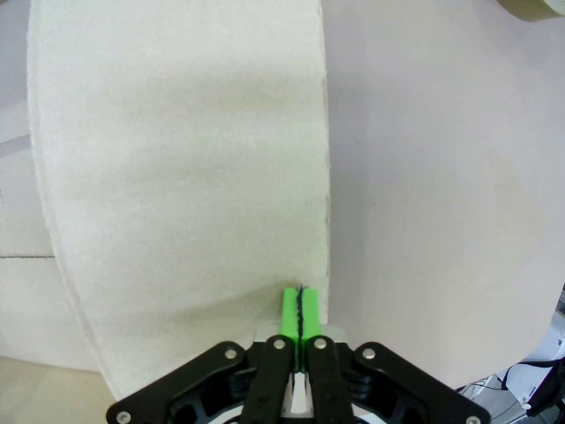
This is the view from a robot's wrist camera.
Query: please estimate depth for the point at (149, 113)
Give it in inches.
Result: About 4.2 in.
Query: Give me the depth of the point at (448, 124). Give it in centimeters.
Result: About 20.8 cm.
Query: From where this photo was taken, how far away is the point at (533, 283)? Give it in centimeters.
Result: About 27.4 cm.
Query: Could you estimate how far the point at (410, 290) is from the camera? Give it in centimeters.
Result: About 24.9 cm.
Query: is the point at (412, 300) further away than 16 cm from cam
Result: Yes.
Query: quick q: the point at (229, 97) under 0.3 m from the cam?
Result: Yes.
